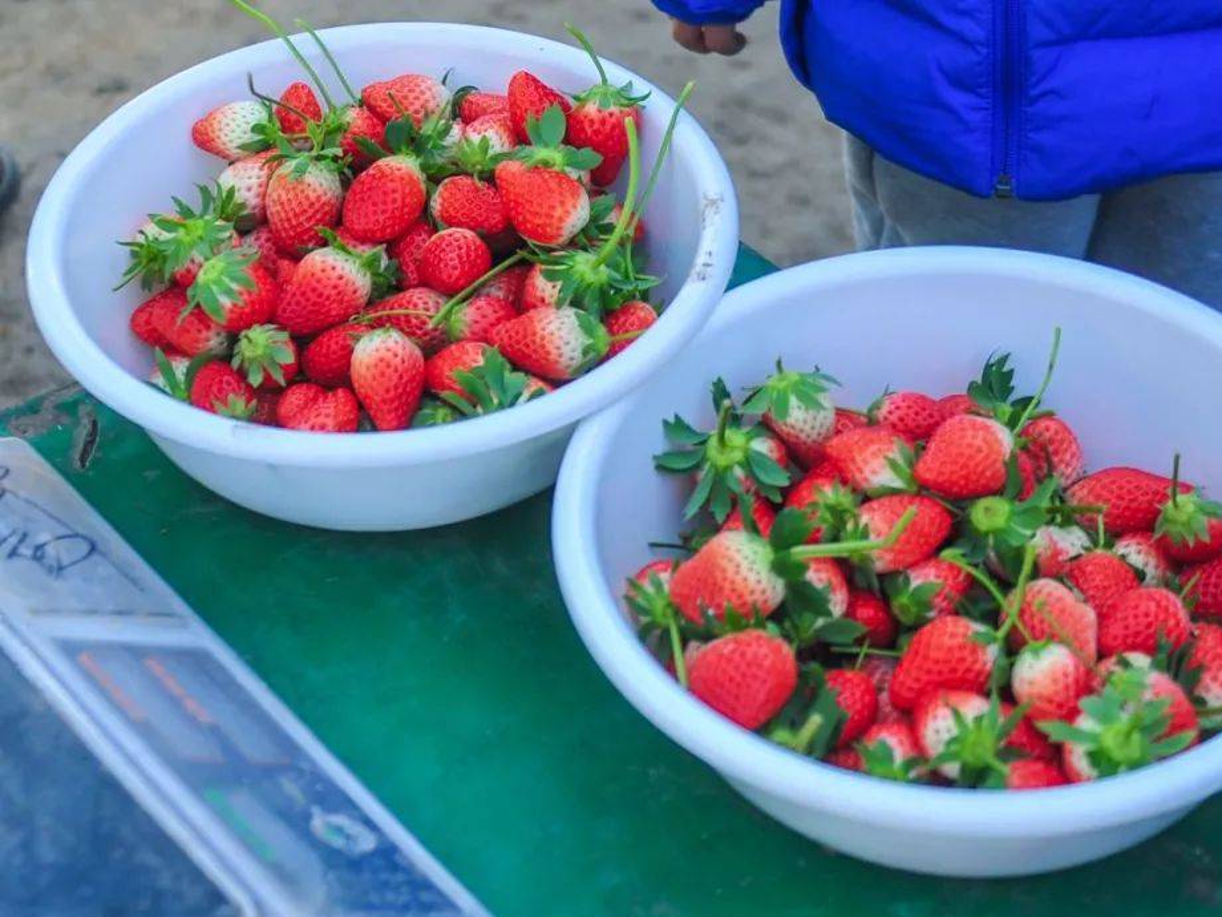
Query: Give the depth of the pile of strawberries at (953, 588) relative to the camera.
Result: 90.2 cm.
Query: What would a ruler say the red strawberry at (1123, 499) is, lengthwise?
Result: 5.0 cm.
